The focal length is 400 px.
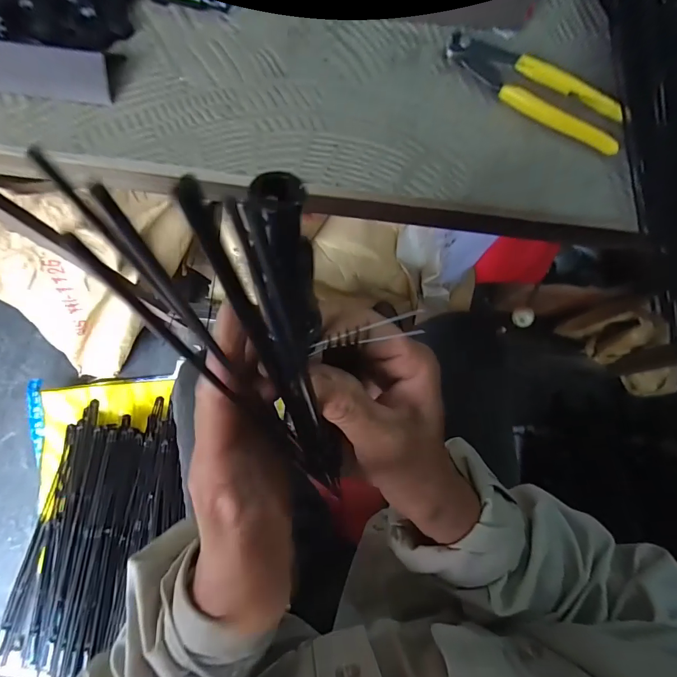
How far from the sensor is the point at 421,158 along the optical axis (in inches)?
12.84

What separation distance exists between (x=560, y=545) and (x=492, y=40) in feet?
1.378

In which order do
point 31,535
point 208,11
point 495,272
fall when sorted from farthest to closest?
point 31,535 → point 495,272 → point 208,11

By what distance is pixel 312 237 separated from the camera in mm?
996

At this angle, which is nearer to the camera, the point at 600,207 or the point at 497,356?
the point at 600,207

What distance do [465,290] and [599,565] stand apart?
0.945 m

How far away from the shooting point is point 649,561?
267mm

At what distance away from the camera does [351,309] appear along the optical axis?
1.039 meters

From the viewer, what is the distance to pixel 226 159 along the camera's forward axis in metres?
0.321

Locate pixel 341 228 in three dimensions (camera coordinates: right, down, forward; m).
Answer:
(0.008, -0.288, 1.036)

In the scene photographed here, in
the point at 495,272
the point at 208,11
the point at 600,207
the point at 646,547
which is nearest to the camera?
the point at 646,547

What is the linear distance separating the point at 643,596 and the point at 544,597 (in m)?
0.053

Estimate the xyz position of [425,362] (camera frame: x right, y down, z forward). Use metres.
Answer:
(0.040, 0.011, 0.184)

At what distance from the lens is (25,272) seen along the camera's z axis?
0.725 meters

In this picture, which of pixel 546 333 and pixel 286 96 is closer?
pixel 286 96

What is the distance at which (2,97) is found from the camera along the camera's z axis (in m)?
0.329

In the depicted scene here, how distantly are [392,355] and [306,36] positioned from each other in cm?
33.2

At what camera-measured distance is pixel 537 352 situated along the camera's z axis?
104.9cm

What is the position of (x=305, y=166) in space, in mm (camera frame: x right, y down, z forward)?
(-27, -139, 321)

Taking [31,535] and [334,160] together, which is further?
[31,535]

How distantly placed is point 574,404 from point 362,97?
976 millimetres

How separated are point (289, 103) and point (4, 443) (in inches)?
48.03

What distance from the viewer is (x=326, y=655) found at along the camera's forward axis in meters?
0.237
